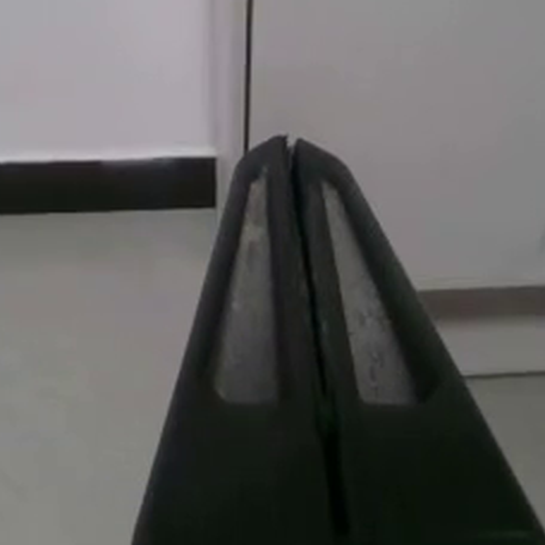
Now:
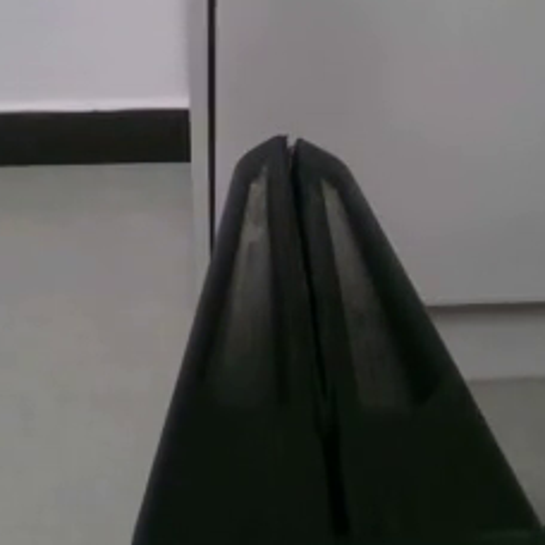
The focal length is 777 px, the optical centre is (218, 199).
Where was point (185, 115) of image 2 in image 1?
[211, 162]
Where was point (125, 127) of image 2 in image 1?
[157, 173]
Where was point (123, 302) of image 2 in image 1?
[158, 318]
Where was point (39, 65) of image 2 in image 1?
[85, 119]
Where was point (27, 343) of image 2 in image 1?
[76, 352]
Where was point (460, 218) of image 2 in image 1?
[445, 201]
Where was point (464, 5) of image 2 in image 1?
[435, 14]
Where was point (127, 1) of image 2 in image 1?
[162, 61]
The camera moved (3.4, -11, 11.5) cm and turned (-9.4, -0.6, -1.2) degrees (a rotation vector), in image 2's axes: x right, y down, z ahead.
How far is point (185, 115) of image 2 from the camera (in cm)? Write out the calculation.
Match in image 1: (211, 162)
Lens distortion: small
Corrected for the turn = (211, 162) rotated by (9.4, 0.6, 1.2) degrees = (221, 32)
Parallax in y = 32 - 115 = -83 px
Pixels from centre = 32 - 199 = -167 px
Depth = (focal length · move down - pixels from centre · move ahead) / parallax = (777 · (-11) - (-167) · 11.5) / (-83) = (-8547 - (-1920.5)) / (-83) = -6626.5 / (-83) = 79.8 cm
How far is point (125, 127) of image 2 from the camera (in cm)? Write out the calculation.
Match in image 1: (157, 173)
Lens distortion: small
Corrected for the turn = (157, 173) rotated by (9.4, 0.6, 1.2) degrees = (166, 42)
Parallax in y = 42 - 127 = -85 px
Pixels from centre = 42 - 199 = -157 px
Depth = (focal length · move down - pixels from centre · move ahead) / parallax = (777 · (-11) - (-157) · 11.5) / (-85) = (-8547 - (-1805.5)) / (-85) = -6741.5 / (-85) = 79.3 cm
